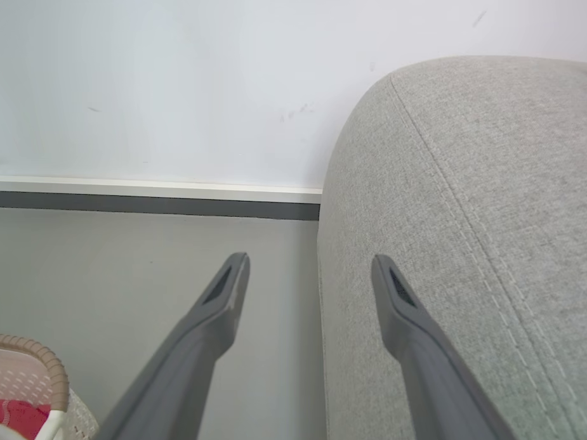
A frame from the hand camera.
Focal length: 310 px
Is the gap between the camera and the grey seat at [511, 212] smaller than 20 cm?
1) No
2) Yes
2
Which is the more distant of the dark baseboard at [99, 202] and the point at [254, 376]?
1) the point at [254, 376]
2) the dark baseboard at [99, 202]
2
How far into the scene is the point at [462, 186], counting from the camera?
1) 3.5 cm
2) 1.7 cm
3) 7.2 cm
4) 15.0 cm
4
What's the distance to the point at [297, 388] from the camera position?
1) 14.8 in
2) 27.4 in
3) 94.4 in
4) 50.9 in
1
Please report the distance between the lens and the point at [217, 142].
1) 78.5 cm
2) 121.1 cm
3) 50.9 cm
3
